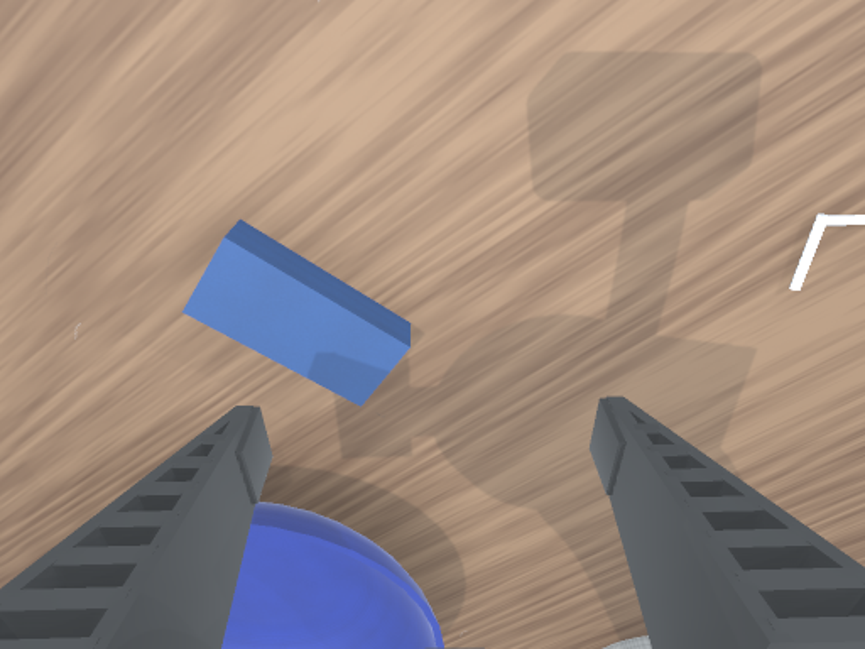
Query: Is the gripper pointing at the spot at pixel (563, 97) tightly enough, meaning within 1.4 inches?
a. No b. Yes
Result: a. No
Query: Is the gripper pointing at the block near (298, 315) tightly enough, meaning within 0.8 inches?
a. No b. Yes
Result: a. No
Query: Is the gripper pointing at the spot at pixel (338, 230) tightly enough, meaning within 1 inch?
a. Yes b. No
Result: b. No
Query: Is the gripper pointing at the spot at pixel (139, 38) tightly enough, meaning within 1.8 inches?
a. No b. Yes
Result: a. No
